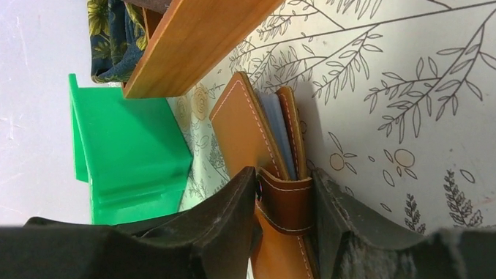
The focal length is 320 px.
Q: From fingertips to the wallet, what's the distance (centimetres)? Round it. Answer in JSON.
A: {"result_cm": 3}
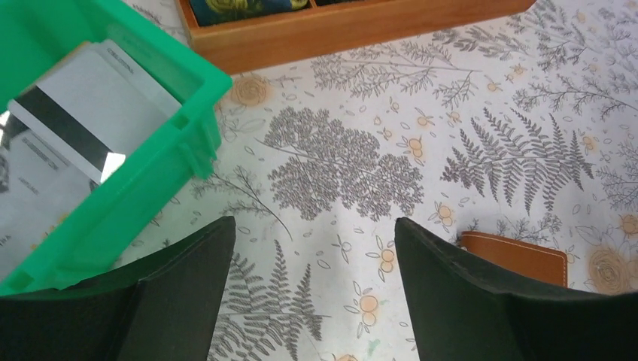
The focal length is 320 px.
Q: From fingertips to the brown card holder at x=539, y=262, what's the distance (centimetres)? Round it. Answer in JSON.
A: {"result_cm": 19}
